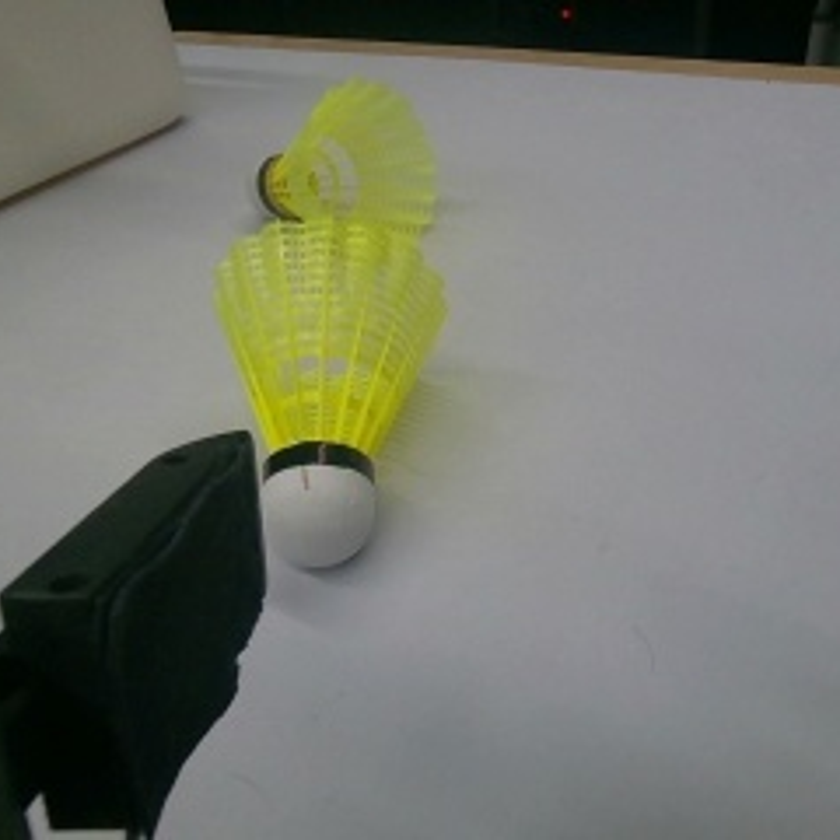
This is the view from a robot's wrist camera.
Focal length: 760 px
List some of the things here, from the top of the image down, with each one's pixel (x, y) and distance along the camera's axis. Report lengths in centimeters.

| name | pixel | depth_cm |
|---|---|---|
| yellow shuttlecock | [365, 155] | 30.4 |
| yellow shuttlecock | [330, 327] | 18.8 |

